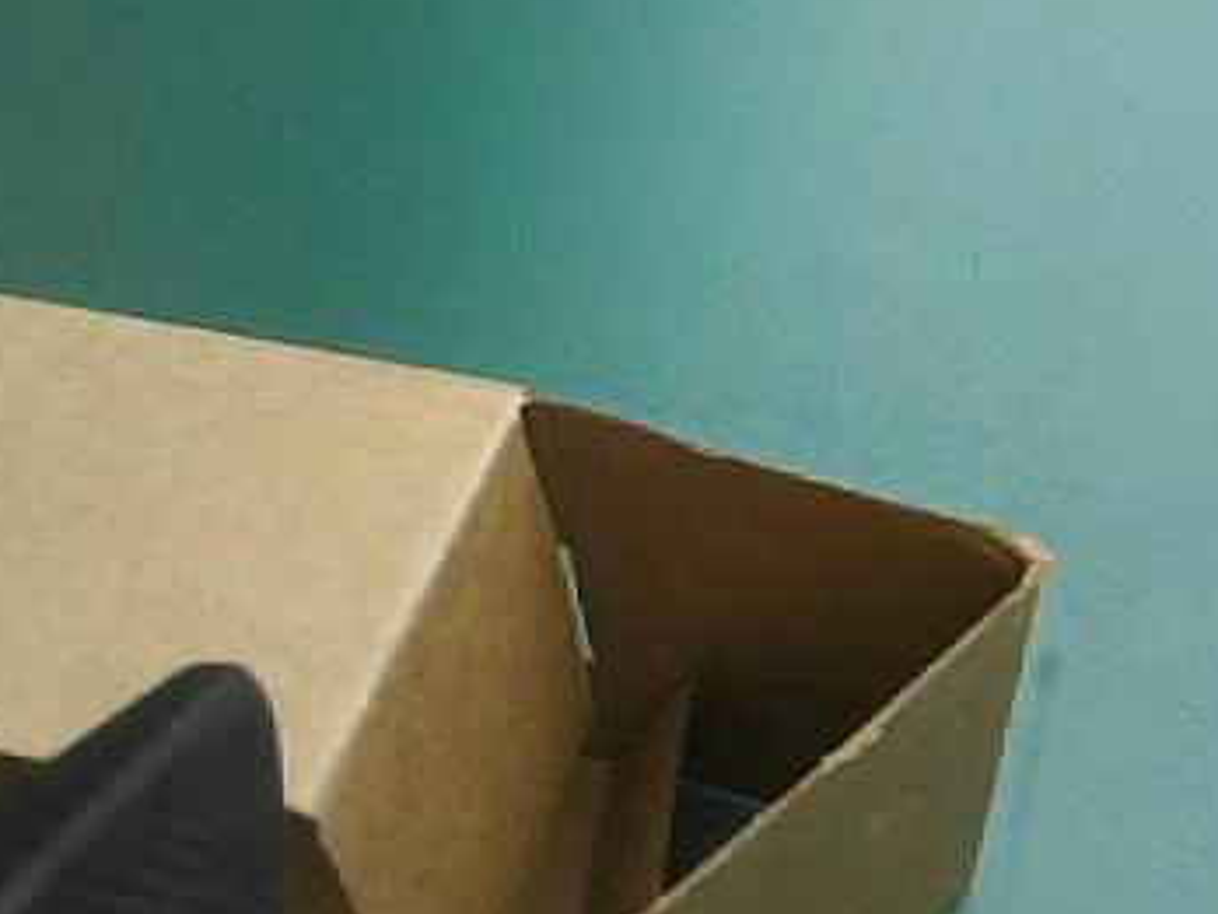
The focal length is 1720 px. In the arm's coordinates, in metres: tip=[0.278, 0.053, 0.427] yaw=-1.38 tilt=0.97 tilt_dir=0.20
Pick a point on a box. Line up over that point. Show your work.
Box: at (516, 611)
Spot straight below the gripper: below the image
Error right in the image ≈ -0.065 m
Error up in the image ≈ 0.112 m
Image right, in the arm's axes = (cos(yaw), sin(yaw)) = (cos(-1.38), sin(-1.38)) = (0.190, -0.982)
Image up, in the arm's axes = (-sin(yaw), cos(yaw)) = (0.982, 0.190)
Move = error right × image right + error up × image up = -0.065 × (0.190, -0.982) + 0.112 × (0.982, 0.190) = (0.098, 0.085) m
Target = tip + move = (0.278, 0.053) + (0.098, 0.085) = (0.376, 0.138) m
Length of the move = √(0.098² + 0.085²) = 0.130 m
Already lined up (within 0.02 m)? 0.130 ≥ 0.02, so no
